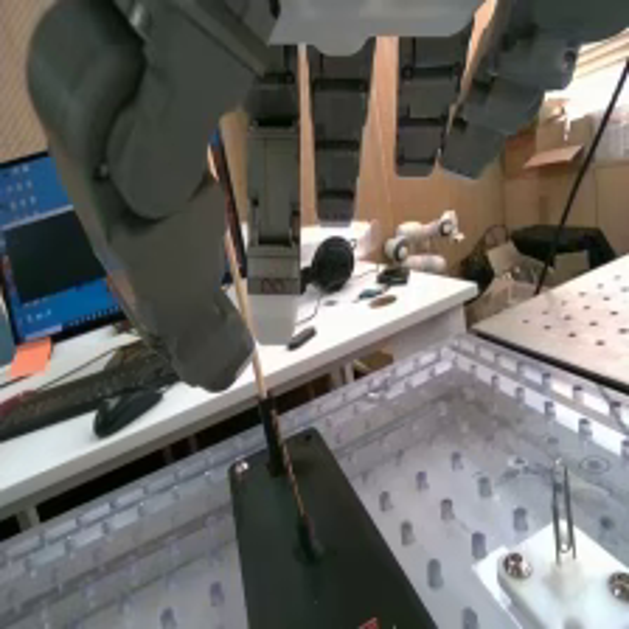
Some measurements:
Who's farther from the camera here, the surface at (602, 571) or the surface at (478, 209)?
the surface at (478, 209)
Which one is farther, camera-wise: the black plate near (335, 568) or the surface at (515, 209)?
the surface at (515, 209)
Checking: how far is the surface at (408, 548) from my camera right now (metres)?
0.189 meters
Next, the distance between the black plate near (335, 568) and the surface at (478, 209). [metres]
3.165 meters
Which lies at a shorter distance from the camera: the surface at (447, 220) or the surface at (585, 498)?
the surface at (585, 498)
